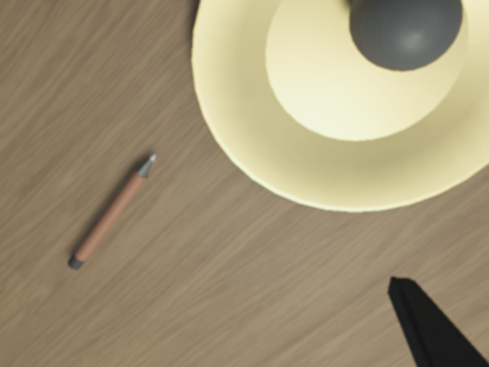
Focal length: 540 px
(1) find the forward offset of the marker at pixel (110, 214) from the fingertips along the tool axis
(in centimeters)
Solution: 26.7
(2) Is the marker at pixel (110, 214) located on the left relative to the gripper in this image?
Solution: yes
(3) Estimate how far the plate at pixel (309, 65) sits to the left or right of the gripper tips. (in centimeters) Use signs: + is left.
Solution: -7.7
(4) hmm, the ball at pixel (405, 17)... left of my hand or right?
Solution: right
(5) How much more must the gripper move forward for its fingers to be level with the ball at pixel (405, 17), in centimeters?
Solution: 21.2
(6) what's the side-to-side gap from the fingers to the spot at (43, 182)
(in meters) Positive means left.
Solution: 0.132
